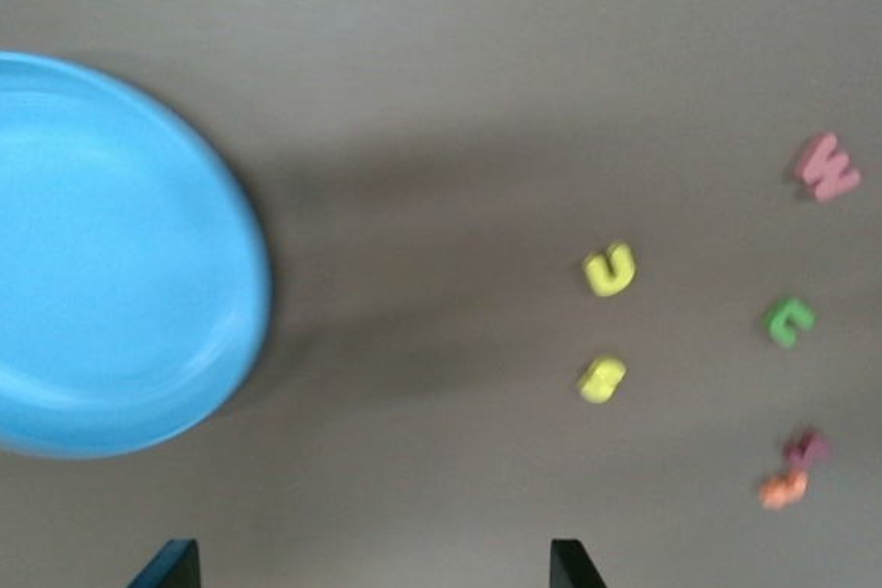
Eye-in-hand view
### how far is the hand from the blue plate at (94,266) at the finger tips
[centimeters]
~22 centimetres

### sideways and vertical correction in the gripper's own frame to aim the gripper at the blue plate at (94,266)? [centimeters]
left 15 centimetres, up 8 centimetres

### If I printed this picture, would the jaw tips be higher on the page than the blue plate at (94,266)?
no

